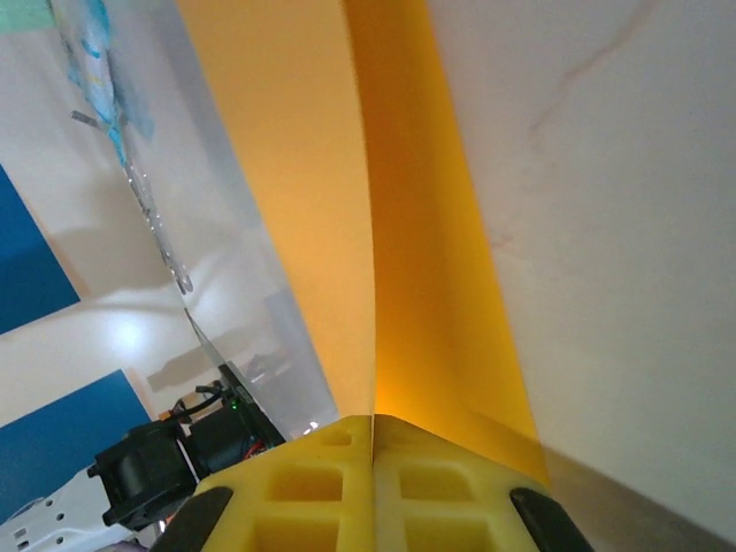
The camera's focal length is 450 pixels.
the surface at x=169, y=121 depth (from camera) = 22 cm
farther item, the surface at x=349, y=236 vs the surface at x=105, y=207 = The surface at x=105, y=207
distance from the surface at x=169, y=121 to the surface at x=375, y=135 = 19 cm
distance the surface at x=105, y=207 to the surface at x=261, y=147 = 63 cm
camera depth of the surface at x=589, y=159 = 5 cm
